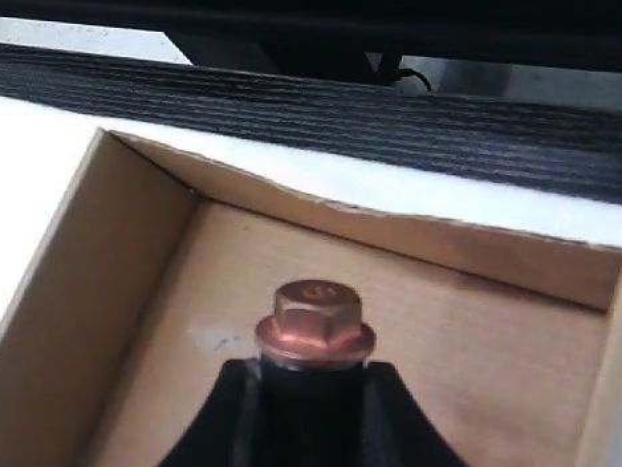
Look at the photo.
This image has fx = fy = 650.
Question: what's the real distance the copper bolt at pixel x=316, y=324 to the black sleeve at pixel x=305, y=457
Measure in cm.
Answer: Around 2.2 centimetres.

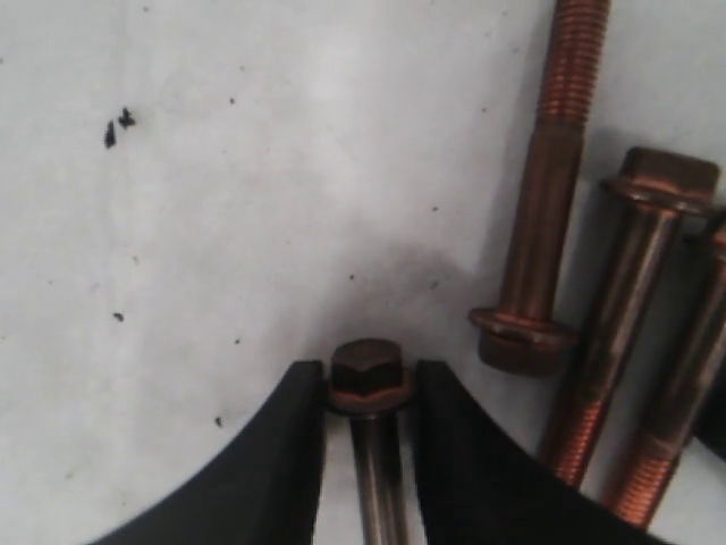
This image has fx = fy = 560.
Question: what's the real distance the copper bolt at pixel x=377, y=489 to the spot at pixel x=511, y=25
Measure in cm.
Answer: Around 9.4 centimetres.

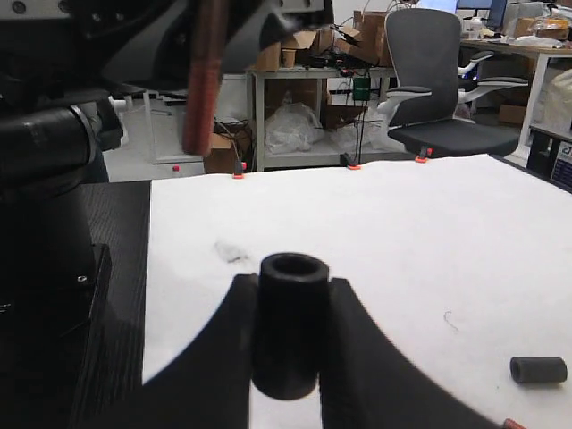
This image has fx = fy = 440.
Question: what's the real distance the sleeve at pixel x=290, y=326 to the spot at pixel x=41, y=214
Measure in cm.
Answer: Around 32.7 centimetres.

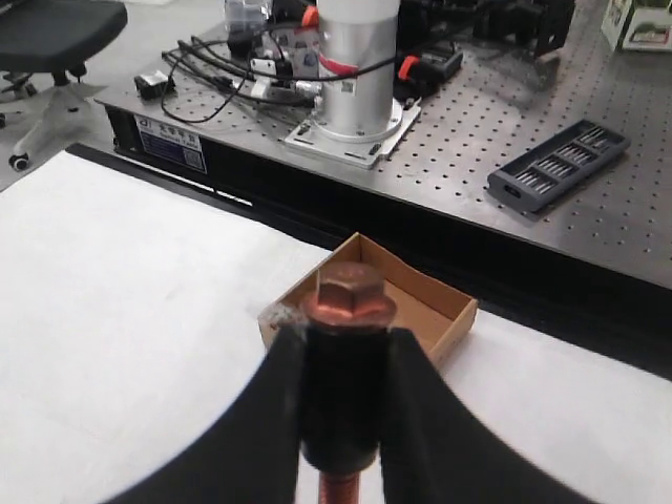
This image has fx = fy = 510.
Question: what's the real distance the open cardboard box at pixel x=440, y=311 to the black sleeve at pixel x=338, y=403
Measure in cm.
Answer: Around 41.9 centimetres.

